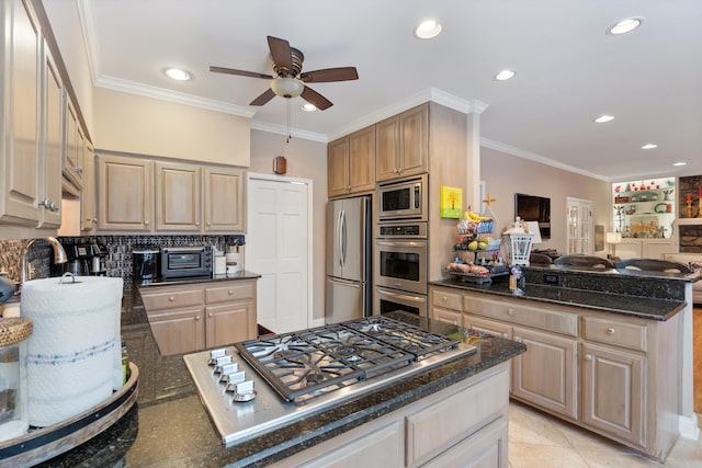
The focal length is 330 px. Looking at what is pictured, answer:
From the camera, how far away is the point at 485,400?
1.24 meters

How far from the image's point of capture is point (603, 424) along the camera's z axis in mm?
2076

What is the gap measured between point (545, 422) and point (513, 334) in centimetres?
65

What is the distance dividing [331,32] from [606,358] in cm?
268

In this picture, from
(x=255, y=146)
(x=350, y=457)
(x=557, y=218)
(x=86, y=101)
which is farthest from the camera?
(x=557, y=218)

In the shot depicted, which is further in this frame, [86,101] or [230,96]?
[230,96]

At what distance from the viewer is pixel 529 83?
2.88 metres

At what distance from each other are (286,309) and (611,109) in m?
4.25

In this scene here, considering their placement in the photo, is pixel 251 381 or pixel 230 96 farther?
pixel 230 96

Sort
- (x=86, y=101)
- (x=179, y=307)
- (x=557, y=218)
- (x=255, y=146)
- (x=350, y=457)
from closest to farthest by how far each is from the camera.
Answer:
(x=350, y=457) < (x=86, y=101) < (x=179, y=307) < (x=255, y=146) < (x=557, y=218)

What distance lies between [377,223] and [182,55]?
2276 millimetres

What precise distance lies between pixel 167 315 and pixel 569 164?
22.7 feet

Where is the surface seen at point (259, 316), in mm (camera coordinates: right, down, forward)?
(-1103, 991, 3990)

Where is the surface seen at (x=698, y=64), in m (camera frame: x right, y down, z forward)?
(2.66, -1.30, 2.54)

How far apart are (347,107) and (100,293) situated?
122 inches

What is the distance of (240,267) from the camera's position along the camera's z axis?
3701 millimetres

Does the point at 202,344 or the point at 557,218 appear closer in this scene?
the point at 202,344

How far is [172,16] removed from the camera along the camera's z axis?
2.00m

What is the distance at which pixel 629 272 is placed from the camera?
2514mm

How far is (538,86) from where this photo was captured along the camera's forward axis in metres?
2.92

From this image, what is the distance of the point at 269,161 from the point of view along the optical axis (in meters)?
4.00

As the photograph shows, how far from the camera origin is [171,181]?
3.12m

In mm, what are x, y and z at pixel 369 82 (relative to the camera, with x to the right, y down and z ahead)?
(155, -1298, 2842)
